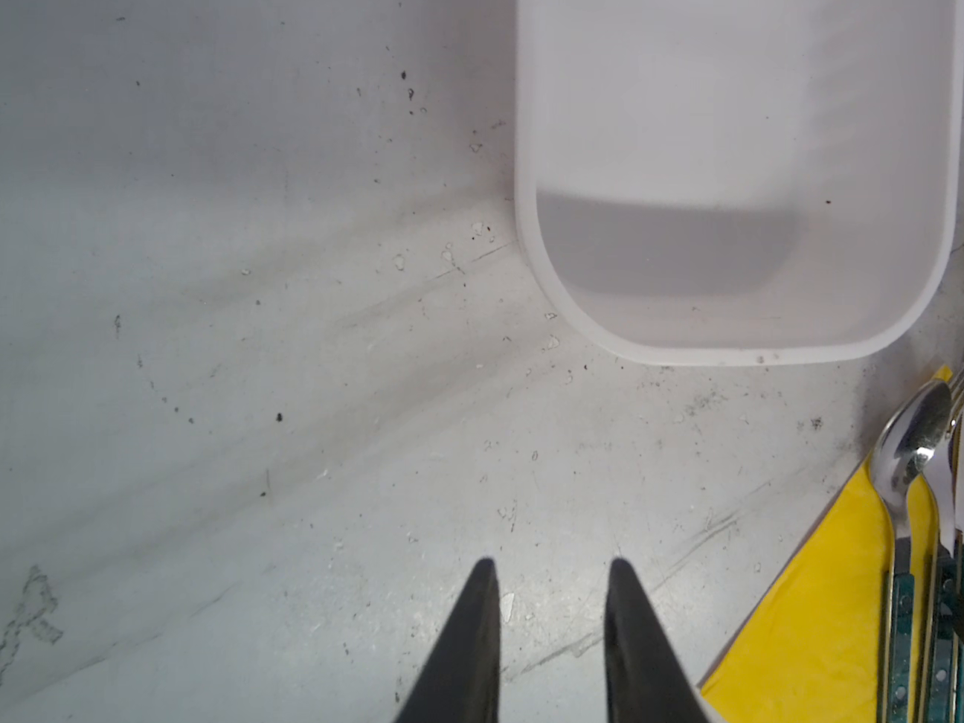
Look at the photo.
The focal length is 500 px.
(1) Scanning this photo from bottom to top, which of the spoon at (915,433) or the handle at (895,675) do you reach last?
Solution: the spoon
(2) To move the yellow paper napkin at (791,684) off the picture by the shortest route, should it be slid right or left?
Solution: right
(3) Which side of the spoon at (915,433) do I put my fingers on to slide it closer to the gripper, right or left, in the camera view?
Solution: right
